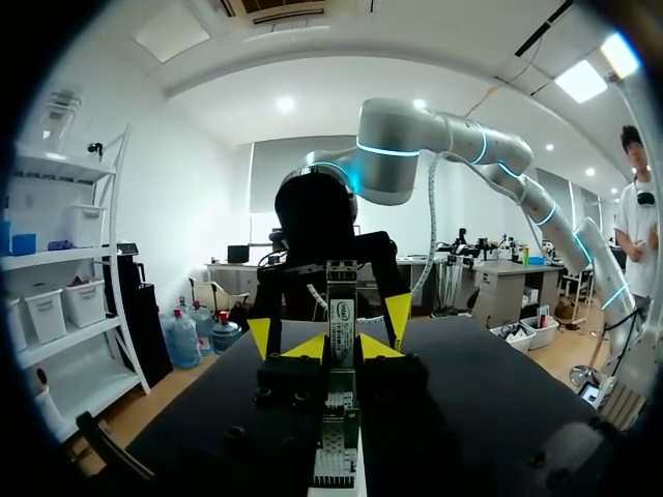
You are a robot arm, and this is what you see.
As far as I can tell, the slim silver optical module near (342, 294) is 10.9 centimetres from the camera.
The difference in camera distance, the spot at (452, 118) minus the spot at (392, 112), is 4.2 centimetres.
The camera is separated from the spot at (457, 175) by 279.6 centimetres.
Looking at the spot at (485, 192) and the spot at (395, 90), what sits nearer the lens is the spot at (395, 90).
Measured point to point, the spot at (485, 192) and the slim silver optical module near (342, 294) are 357.5 centimetres apart.
From where the picture was taken, the spot at (366, 327) is about 60.4 centimetres away.
distance from the spot at (392, 112) to the spot at (395, 90) is roughly 212.4 centimetres
